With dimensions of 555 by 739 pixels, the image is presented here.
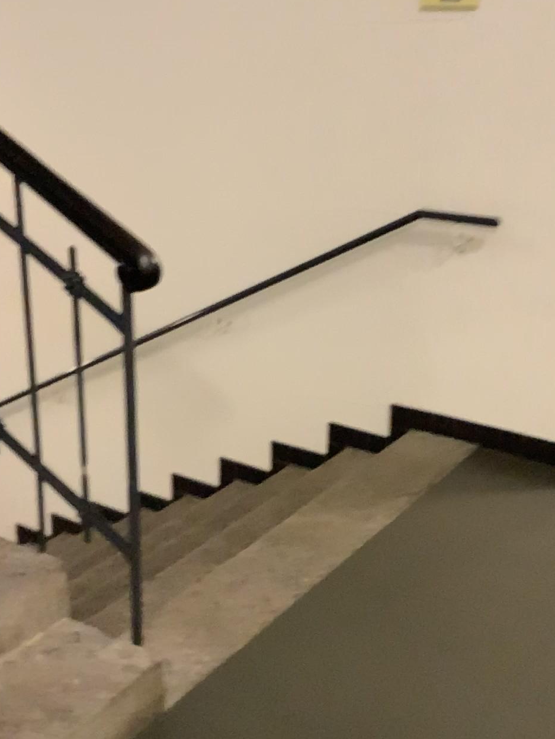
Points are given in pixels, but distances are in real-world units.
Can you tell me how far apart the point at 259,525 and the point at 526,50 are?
1849 mm

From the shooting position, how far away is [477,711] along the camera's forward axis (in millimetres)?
2217

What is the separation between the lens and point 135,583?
7.44 ft

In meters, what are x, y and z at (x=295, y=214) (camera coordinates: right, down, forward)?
(0.07, -0.63, 3.92)

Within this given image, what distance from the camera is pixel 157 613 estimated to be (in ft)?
8.66

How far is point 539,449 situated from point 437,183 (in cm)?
108

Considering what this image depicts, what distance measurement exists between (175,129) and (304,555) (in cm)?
210

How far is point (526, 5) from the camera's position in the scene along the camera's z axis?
10.5ft

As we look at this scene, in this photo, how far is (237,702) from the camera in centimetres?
223

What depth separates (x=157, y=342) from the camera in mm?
4491

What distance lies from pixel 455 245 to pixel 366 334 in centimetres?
54

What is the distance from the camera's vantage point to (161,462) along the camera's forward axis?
15.2 feet

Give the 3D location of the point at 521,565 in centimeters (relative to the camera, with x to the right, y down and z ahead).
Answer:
(74, 60, 287)

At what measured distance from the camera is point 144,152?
4270 millimetres

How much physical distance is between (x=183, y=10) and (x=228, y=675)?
277 cm

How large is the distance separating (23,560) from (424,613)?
109 centimetres

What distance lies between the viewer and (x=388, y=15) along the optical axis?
11.4ft

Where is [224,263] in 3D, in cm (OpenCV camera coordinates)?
(-23, -46, 418)
